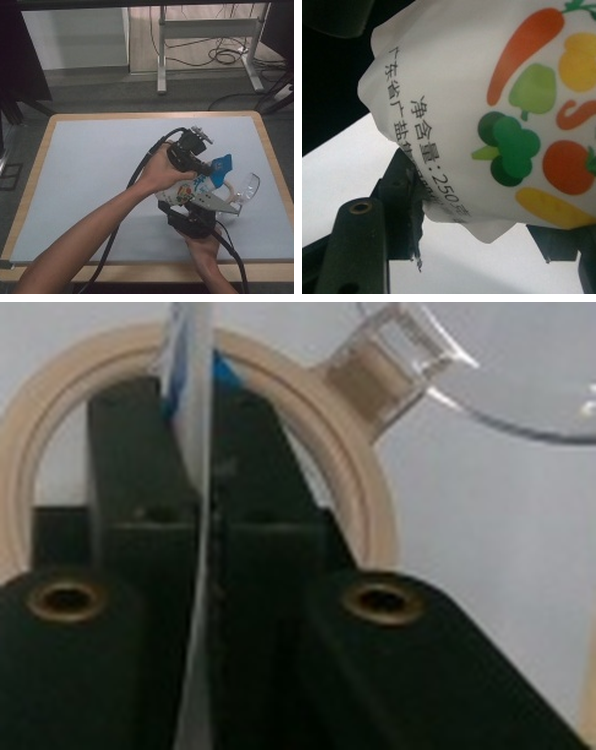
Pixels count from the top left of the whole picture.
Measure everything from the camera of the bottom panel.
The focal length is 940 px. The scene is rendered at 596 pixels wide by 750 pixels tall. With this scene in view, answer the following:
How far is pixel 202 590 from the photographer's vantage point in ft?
0.290

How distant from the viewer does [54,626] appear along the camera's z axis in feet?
0.240

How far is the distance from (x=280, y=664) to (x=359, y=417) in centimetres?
11.3

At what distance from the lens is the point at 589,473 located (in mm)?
337

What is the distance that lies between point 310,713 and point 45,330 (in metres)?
0.221

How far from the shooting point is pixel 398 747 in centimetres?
6.5

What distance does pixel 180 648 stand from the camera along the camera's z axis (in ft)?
0.294

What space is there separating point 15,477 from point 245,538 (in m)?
0.088

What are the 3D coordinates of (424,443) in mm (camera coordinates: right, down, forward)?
(38, -27, 314)

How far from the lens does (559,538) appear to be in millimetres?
323

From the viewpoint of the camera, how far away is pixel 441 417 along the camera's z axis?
320mm

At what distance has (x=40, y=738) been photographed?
6.1cm

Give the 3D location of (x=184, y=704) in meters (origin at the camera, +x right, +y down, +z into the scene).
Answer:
(-0.011, 0.017, 0.090)

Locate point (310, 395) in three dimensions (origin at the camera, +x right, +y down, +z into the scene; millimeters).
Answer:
(2, -26, 190)

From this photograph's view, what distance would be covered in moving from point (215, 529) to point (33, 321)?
20.7 cm

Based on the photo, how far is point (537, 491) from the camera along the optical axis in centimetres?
32.5

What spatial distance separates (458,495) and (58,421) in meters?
0.170
